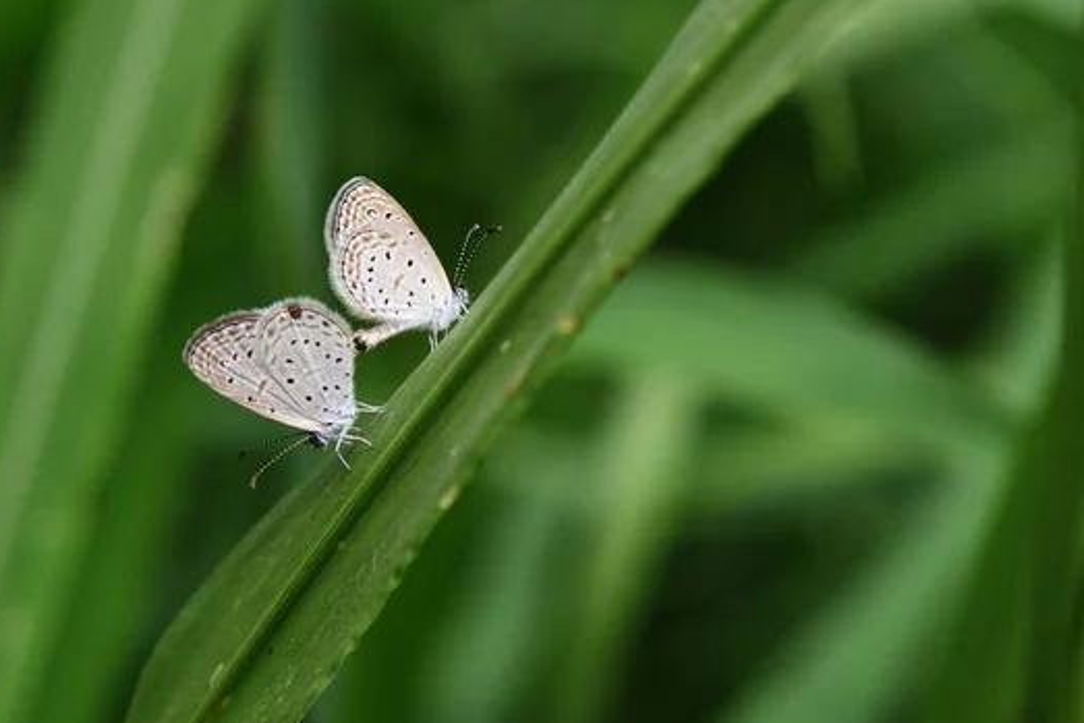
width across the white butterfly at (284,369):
1.2 centimetres
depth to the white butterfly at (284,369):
14.7 centimetres
